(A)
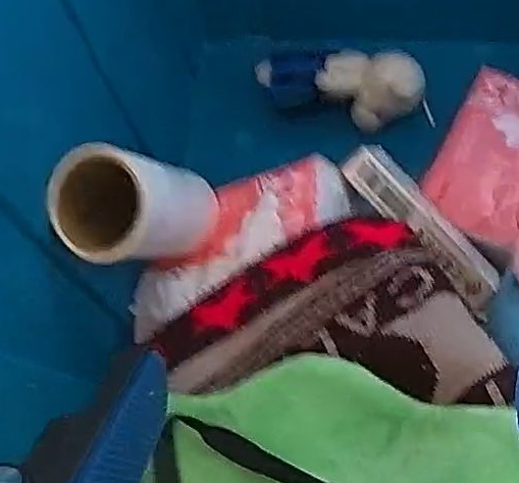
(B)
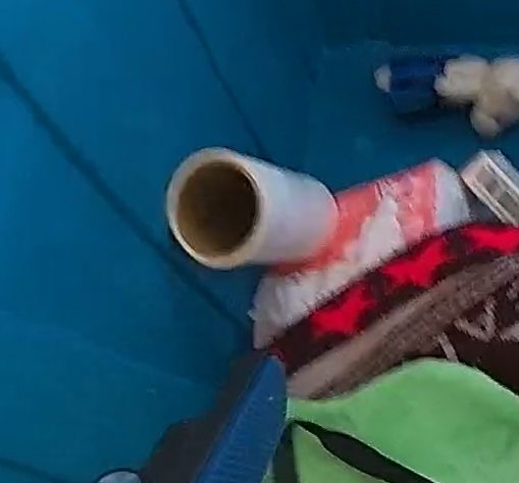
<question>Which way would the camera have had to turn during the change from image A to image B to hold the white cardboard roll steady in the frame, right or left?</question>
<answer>right</answer>
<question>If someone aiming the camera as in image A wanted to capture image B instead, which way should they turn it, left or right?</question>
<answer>left</answer>
